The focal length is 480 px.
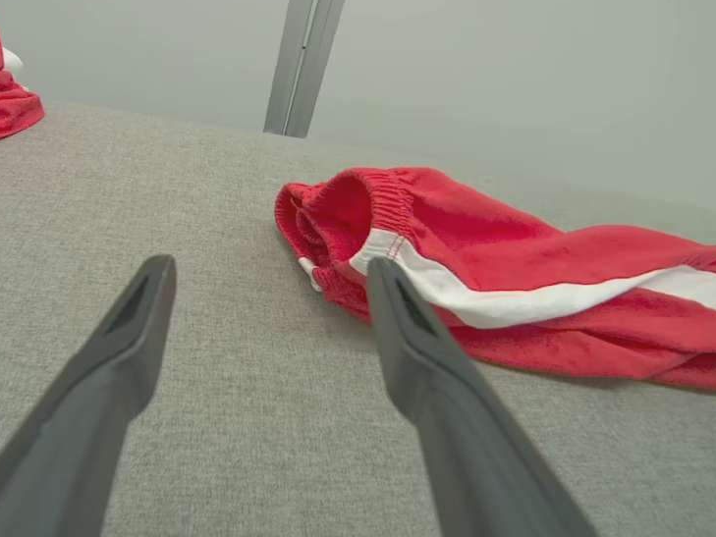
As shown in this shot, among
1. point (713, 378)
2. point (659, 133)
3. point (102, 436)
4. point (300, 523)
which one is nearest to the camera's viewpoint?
point (102, 436)

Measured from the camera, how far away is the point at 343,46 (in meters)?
0.697

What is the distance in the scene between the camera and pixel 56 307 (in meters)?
0.201

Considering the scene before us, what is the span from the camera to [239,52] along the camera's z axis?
26.16 inches

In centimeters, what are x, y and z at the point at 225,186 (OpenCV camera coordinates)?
(-9.2, -5.8, 32.5)

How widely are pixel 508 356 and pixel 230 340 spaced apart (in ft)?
0.468

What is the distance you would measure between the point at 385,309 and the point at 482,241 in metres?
0.187

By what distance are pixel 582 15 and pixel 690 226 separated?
0.380 metres

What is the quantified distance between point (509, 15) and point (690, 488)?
26.25 inches

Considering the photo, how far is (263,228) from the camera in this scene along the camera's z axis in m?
0.297

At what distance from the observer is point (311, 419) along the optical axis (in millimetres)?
208

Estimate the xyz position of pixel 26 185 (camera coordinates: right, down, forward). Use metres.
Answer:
(-0.204, -0.052, 0.260)

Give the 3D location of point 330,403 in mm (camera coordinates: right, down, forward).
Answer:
(-12, 60, 217)

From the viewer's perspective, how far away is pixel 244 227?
0.293 meters

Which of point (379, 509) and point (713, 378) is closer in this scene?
point (379, 509)

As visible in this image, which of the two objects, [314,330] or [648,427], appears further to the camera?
[648,427]

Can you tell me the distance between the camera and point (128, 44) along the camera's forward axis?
61.7 cm

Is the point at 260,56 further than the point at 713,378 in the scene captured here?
Yes

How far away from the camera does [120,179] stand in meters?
0.293

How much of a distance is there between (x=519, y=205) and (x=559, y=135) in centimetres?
49.3

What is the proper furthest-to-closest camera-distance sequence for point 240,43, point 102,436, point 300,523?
point 240,43, point 300,523, point 102,436

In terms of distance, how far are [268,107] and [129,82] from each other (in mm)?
214

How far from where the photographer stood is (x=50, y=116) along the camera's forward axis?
0.349 meters
